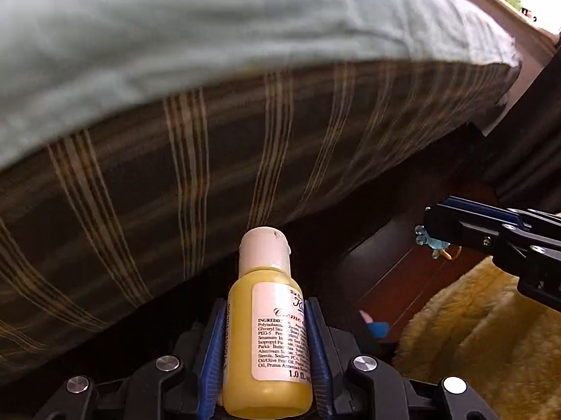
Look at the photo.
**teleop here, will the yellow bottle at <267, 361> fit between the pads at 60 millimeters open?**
Yes

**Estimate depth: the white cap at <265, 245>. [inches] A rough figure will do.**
5 inches

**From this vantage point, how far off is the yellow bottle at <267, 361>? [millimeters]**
80 millimeters

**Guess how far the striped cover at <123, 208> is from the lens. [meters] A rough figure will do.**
0.10 meters

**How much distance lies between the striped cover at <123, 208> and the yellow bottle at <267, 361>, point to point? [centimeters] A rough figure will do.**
7 centimeters

